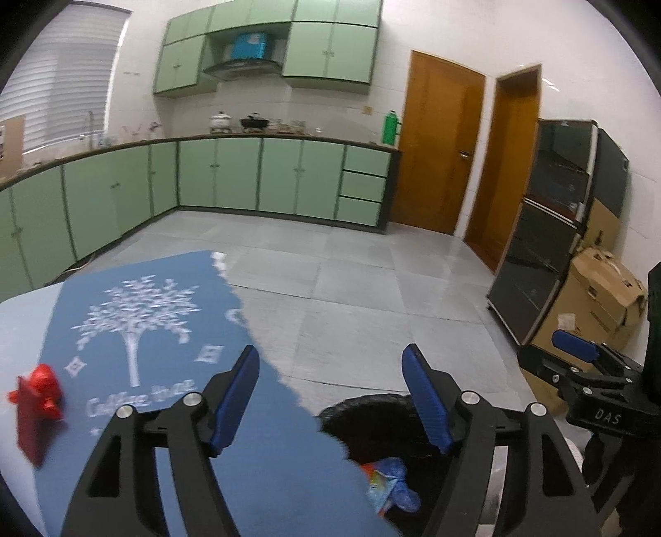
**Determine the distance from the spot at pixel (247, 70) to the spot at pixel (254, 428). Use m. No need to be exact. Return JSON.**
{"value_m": 2.79}

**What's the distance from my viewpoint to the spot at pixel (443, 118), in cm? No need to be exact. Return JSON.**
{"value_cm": 206}

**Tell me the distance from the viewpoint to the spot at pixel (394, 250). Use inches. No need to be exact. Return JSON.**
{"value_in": 76}

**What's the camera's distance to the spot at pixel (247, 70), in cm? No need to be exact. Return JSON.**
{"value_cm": 174}

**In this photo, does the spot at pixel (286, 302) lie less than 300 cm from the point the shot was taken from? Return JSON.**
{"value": true}

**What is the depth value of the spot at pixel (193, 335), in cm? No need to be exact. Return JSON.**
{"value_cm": 26}

